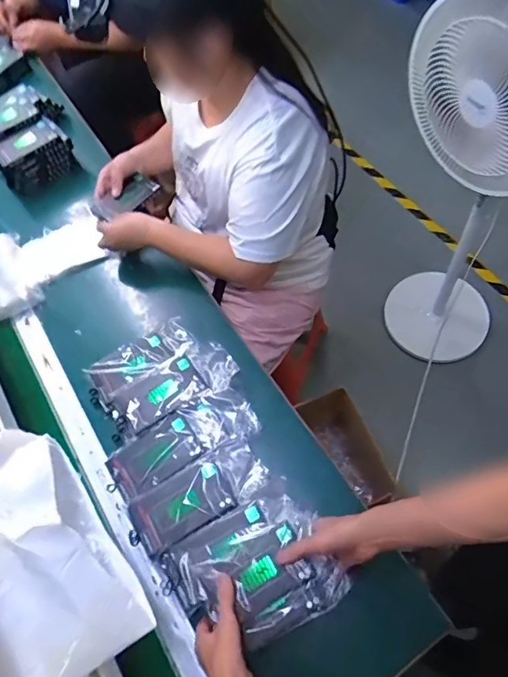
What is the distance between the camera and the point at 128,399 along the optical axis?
736 mm

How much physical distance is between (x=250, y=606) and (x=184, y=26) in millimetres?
786

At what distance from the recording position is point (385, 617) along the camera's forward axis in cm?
75.0

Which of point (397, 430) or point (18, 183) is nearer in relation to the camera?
point (18, 183)

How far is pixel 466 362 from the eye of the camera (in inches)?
58.51

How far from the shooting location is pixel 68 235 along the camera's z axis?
3.095ft

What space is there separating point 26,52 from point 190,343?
37.37 inches

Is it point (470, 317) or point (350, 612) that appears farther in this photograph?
point (470, 317)

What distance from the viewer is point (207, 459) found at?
0.671m

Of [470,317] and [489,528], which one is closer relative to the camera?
[489,528]

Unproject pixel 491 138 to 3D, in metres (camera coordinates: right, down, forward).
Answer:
(0.419, -0.352, 0.790)

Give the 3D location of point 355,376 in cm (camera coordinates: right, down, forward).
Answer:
(36.2, 13.4, 159.3)

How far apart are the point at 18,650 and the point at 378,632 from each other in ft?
1.953

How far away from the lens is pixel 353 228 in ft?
6.174

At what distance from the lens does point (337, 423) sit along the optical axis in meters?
1.307

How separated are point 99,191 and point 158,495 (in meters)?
0.630

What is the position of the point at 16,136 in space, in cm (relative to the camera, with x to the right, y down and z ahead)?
(-48.9, -41.6, 99.5)

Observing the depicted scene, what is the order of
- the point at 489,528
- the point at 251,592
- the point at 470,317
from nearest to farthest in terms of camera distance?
the point at 489,528 < the point at 251,592 < the point at 470,317

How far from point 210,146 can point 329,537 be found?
0.681 meters

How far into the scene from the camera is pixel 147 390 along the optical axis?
2.428 ft

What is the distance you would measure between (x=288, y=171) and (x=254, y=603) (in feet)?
2.154

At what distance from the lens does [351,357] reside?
158.9 cm

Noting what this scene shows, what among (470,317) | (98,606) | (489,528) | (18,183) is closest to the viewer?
(98,606)
